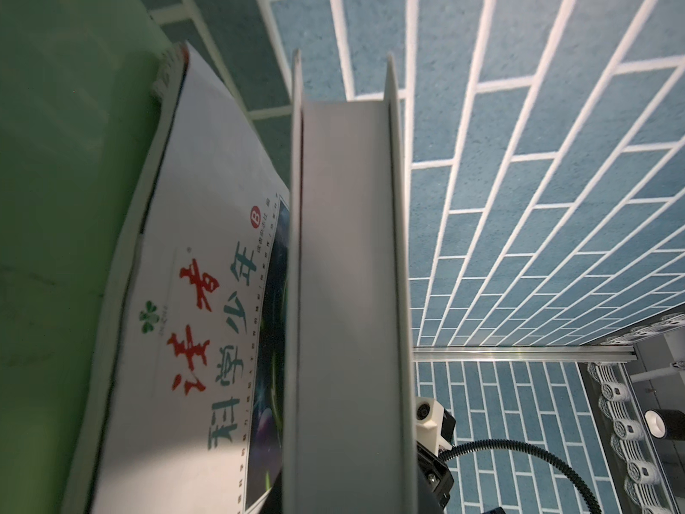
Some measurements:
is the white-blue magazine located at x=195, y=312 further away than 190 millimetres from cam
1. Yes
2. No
2.
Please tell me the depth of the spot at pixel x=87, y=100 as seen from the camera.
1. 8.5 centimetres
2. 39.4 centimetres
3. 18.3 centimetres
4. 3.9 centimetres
1.
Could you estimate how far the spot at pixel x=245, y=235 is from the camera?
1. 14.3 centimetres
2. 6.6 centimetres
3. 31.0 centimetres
1.
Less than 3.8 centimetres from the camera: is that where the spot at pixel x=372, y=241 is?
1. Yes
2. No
2.
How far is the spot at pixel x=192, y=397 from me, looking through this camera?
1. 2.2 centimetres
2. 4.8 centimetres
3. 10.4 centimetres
3.
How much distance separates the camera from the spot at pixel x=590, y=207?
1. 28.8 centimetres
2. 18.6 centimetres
1.
